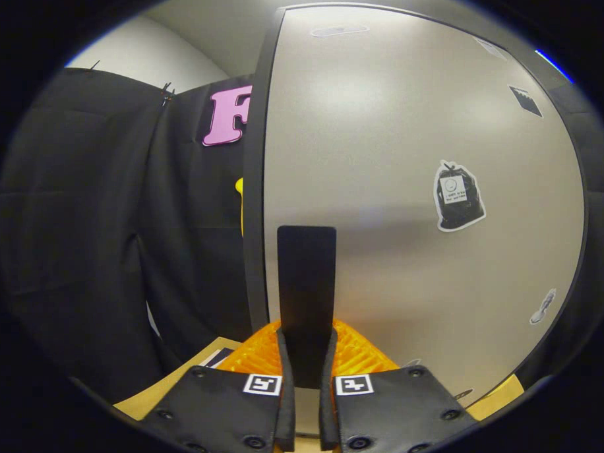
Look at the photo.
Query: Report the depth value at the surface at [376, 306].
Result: approx. 13.7 cm
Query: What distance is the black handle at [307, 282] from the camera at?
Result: approx. 11.0 cm
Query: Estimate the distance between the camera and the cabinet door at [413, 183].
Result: approx. 12.6 cm
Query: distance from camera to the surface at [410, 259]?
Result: approx. 12.9 cm
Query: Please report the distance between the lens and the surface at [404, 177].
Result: approx. 12.7 cm
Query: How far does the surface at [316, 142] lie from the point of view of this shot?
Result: approx. 14.0 cm
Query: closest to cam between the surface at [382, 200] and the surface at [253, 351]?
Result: the surface at [253, 351]
